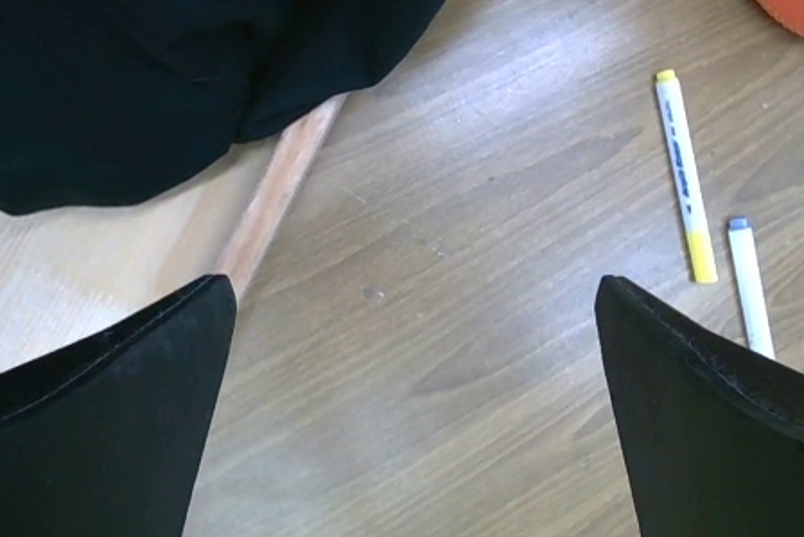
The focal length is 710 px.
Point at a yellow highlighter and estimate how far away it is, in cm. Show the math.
Location: (675, 123)
Endpoints: (664, 70), (707, 283)
Span in the image = √((707 − 664)² + (283 − 70)²) = 217 px
Real span ≈ 12.3 cm
Depth = focal length × real span ÷ span in the image = 710 × 12.3 ÷ 217 = 40.2 cm
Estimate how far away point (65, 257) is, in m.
0.331
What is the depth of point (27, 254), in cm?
32.8
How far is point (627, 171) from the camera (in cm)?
39.7
